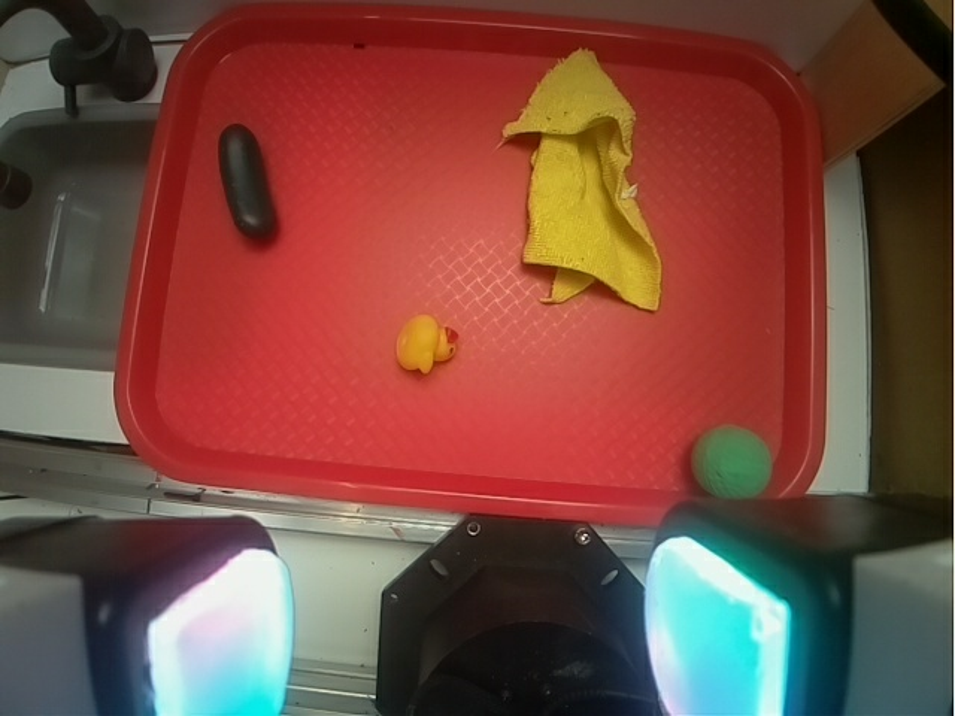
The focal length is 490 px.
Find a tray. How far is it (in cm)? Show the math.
Pixel: (449, 487)
Endpoints: (137, 231), (824, 292)
Size in the image = √((824 − 137)² + (292 − 231)²) = 690 px
Real size ≈ 43.2 cm
Distance from the camera = focal length × real size / size in the image = 490 × 43.2 / 690 = 30.7 cm
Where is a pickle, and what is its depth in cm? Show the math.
Pixel: (246, 179)
Endpoints: (232, 126), (259, 241)
Size in the image = √((259 − 232)² + (241 − 126)²) = 118 px
Real size ≈ 7.3 cm
Distance from the camera = focal length × real size / size in the image = 490 × 7.3 / 118 = 30.3 cm
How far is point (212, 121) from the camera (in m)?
0.32
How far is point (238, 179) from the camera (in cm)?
29.4
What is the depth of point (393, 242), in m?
0.31
